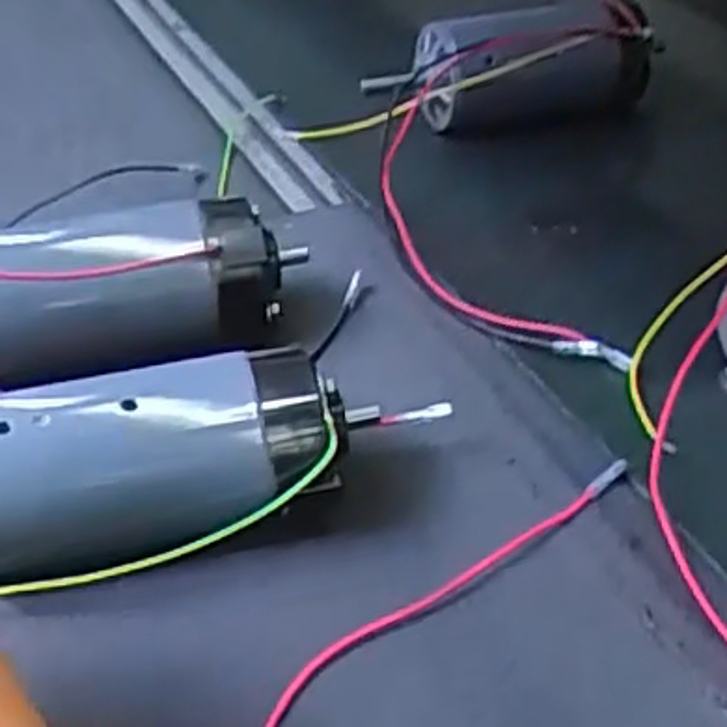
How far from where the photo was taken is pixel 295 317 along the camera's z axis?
63.0 centimetres

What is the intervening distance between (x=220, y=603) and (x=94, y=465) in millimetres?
77

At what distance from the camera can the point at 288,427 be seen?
19.16 inches

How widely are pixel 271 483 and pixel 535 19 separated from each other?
0.459 metres

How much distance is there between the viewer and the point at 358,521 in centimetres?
51.4

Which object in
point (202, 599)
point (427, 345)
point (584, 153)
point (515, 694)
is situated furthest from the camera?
point (584, 153)

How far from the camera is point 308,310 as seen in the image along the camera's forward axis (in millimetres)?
637

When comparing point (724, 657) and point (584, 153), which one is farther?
point (584, 153)

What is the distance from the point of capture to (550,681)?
43.3 centimetres

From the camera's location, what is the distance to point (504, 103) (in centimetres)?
81.6

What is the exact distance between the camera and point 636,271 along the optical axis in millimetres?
722

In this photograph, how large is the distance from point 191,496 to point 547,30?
0.469 m

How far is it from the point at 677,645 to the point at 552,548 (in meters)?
0.068

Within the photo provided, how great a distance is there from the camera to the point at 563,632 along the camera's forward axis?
0.454 metres

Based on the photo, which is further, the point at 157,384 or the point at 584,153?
the point at 584,153

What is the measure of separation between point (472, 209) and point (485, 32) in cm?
16.1

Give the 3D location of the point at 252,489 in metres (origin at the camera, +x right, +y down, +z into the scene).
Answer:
(-0.046, 0.052, 0.483)

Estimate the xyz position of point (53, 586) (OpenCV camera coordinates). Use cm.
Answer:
(-12.4, 8.9, 45.8)

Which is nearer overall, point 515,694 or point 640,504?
point 515,694

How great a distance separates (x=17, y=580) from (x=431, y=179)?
39.2 cm

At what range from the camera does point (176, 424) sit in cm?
48.0

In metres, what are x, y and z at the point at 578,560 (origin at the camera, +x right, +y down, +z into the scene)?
(0.090, 0.082, 0.487)

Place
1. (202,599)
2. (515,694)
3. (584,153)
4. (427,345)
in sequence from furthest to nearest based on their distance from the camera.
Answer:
(584,153) > (427,345) > (202,599) > (515,694)
